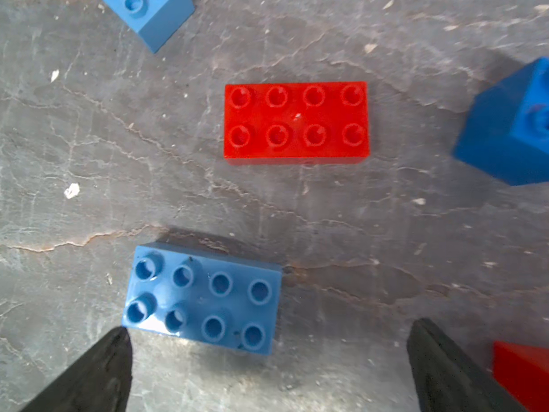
(1) Are the gripper and the long blue brick at [203, 298] aligned to within 0.05 m? Format: JSON
Solution: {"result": true}
(2) Teleop check — nudging the hand 0.02 m forward, would it still be short of the long blue brick at [203, 298]? Format: JSON
Solution: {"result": true}
